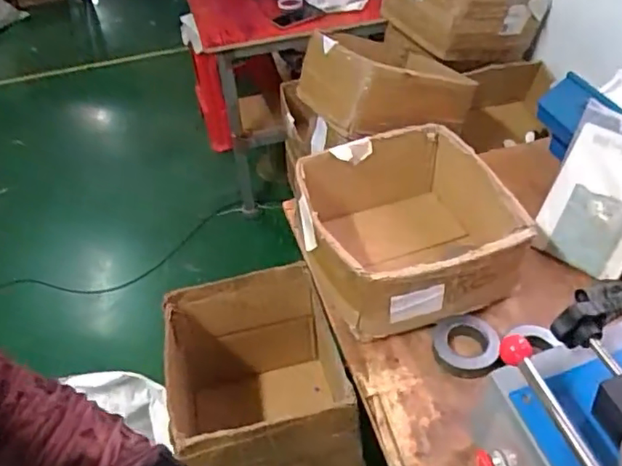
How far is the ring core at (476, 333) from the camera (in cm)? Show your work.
Opposite edges: (432, 346), (499, 346)
Real size ≈ 11.1 cm
Size in pixels = 499 − 432 = 67 px
Focal length ≈ 570 px
Distance = focal length × real size ÷ size in pixels = 570 × 11.1 ÷ 67 = 94.4 cm
